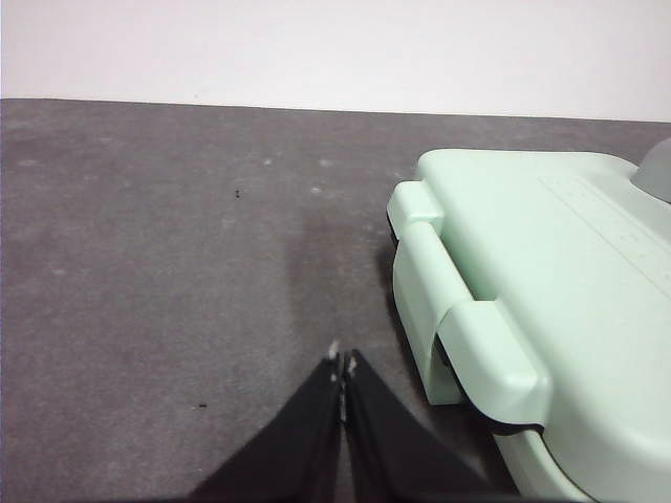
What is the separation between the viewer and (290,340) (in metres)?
0.29

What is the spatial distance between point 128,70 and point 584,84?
2.168 feet

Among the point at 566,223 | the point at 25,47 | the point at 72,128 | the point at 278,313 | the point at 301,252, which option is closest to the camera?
the point at 566,223

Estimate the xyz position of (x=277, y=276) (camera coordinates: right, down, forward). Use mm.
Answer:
(-48, 18, 348)

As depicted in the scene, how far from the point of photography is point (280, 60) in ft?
2.13

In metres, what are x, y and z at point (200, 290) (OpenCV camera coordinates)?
(-0.098, 0.027, 0.327)

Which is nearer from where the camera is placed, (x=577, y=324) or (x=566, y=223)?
(x=577, y=324)

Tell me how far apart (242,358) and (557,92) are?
0.67m

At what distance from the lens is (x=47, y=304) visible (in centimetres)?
30.4

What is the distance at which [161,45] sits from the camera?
619mm

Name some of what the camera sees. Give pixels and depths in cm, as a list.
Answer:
- dark grey table [158,263]: 34.9 cm

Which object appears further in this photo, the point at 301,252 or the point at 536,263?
the point at 301,252

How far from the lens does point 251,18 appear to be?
616 mm

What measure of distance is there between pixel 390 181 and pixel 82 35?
0.44m

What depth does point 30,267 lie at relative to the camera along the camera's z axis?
0.33m

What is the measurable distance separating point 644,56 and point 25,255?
2.739ft

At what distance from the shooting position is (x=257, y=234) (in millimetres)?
393

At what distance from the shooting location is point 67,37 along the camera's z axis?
597 millimetres
